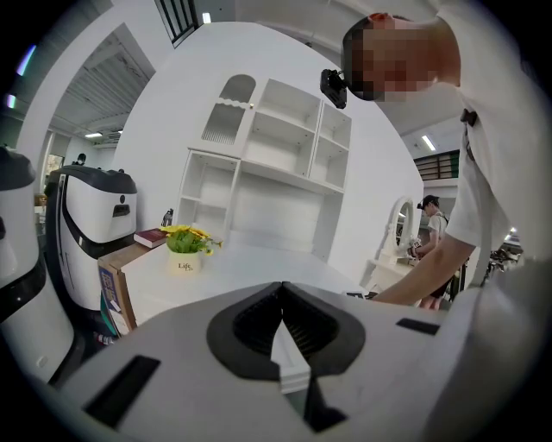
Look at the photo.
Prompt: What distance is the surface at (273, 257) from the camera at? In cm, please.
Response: About 77.7 cm.

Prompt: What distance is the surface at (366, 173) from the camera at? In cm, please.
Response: About 112.5 cm.

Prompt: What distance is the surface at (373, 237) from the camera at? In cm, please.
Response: About 123.3 cm.

